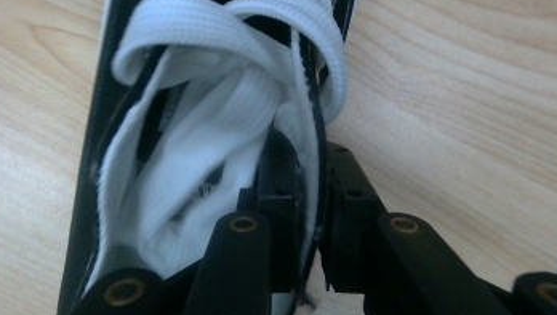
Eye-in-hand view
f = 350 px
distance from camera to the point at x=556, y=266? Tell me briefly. The camera sees the point at x=556, y=266 at a depth of 16 centimeters.
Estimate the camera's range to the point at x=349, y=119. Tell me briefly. Measured from the camera, the point at x=349, y=119 is 15 centimeters away.
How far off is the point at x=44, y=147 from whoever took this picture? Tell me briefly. Along the camera's viewing axis, the point at x=44, y=147 is 13 centimeters out.
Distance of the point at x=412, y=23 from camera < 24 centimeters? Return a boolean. true
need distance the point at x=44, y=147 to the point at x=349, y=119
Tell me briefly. The point at x=349, y=119 lies at a distance from the point at x=44, y=147 of about 12 centimeters.
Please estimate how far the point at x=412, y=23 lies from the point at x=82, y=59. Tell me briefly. The estimated distance from the point at x=82, y=59 to the point at x=412, y=23 is 14 centimeters.
